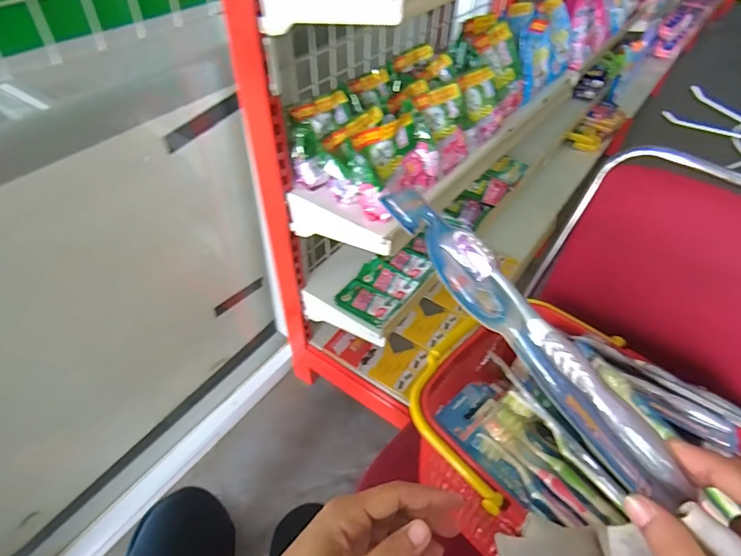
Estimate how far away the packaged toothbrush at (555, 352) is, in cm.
25.4
